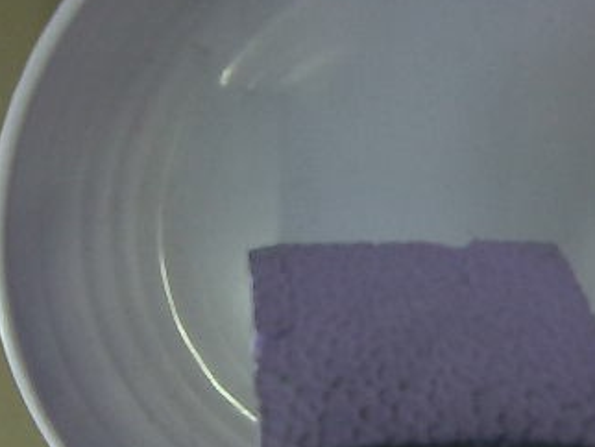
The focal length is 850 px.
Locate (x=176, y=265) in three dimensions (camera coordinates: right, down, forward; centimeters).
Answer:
(-2.8, 1.0, 20.5)

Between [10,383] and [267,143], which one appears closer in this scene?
[267,143]

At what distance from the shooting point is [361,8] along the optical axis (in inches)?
7.18

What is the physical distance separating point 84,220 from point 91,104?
1.08 inches

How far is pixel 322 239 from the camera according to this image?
20.4 cm

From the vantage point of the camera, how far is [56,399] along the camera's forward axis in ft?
0.648

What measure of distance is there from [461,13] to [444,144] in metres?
0.030

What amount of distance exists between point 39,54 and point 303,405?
90 mm

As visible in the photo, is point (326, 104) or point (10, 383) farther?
point (10, 383)

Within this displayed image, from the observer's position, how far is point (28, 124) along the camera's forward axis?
0.172 m

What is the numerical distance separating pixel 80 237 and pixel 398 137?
74 millimetres

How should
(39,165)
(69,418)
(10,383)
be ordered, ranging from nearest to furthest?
(39,165)
(69,418)
(10,383)

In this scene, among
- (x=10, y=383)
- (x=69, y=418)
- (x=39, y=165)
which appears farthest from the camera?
(x=10, y=383)

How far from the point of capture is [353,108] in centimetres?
19.1

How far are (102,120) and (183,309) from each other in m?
0.051

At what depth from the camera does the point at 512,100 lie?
19.0 centimetres

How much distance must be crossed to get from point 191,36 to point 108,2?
21 millimetres

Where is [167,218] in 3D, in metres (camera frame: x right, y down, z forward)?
(-0.030, -0.001, 0.200)

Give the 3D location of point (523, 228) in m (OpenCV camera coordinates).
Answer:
(0.054, 0.001, 0.202)

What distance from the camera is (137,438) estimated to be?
21.0 cm

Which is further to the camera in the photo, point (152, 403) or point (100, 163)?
point (152, 403)

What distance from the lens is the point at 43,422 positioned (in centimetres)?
19.6

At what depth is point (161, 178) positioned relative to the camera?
0.196m
